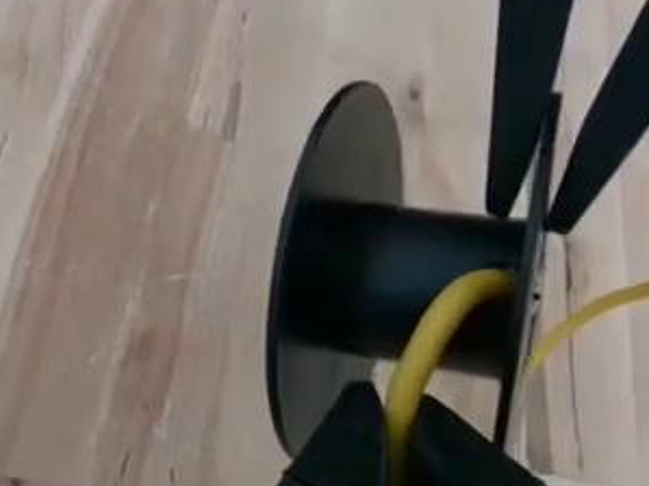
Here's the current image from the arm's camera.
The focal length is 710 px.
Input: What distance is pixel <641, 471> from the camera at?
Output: 9.4 inches.
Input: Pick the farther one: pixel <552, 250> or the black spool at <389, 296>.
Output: Pixel <552, 250>.
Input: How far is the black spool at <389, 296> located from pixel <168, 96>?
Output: 6.6 inches.
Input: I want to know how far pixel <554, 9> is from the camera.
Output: 4.0 inches.
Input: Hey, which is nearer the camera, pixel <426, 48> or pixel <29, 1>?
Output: Pixel <29, 1>.
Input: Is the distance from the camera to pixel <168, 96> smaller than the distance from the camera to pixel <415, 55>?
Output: Yes.
